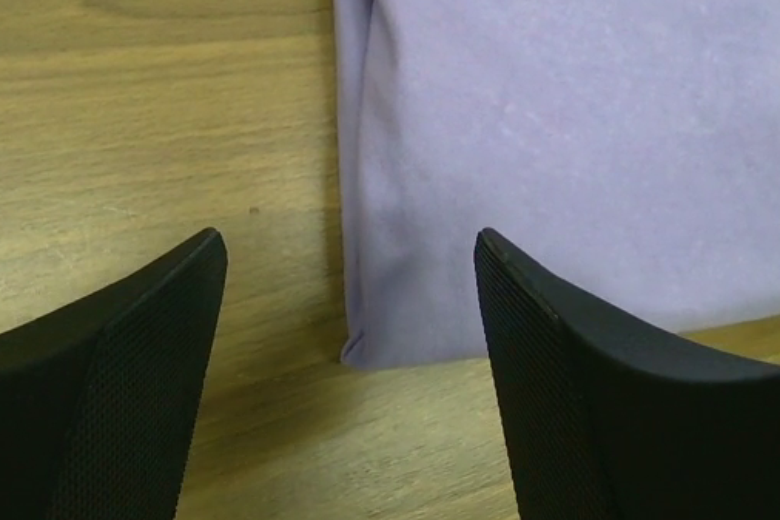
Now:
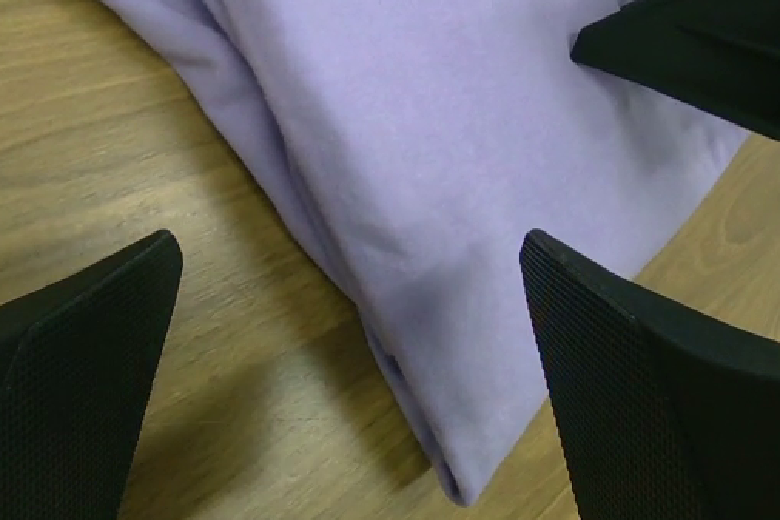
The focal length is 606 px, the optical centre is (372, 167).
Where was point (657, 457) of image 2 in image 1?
on the gripper
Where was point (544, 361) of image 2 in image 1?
on the gripper
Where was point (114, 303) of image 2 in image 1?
on the gripper
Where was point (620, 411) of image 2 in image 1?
on the gripper
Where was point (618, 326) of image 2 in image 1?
on the gripper
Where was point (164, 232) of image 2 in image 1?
on the gripper
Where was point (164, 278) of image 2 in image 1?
on the gripper
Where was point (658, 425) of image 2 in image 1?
on the gripper
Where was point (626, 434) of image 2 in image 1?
on the gripper
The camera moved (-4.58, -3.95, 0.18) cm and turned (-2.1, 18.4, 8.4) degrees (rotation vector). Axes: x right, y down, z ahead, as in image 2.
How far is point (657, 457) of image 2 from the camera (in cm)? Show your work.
Match in image 1: it moves with the camera, so can't triangulate
Depth by eye ≈ 7.8 cm
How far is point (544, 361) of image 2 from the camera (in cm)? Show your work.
Match in image 1: it moves with the camera, so can't triangulate
Depth by eye ≈ 13.0 cm
